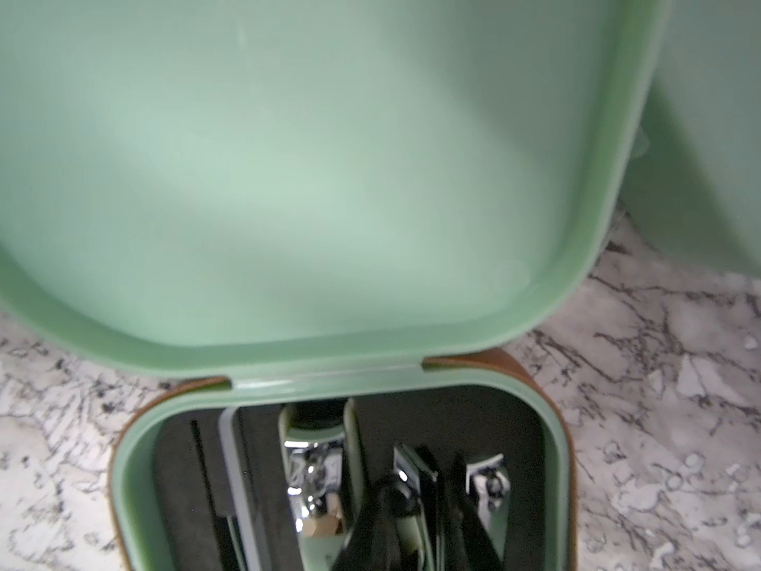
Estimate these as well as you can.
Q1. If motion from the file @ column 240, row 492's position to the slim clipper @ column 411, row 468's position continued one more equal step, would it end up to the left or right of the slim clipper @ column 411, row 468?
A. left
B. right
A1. B

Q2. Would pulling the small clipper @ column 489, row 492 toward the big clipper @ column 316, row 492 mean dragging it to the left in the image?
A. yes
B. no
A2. A

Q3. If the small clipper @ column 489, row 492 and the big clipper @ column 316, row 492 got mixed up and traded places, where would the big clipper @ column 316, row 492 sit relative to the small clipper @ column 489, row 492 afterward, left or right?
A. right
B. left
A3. A

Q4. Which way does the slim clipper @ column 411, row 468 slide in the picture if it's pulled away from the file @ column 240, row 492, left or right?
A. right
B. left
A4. A

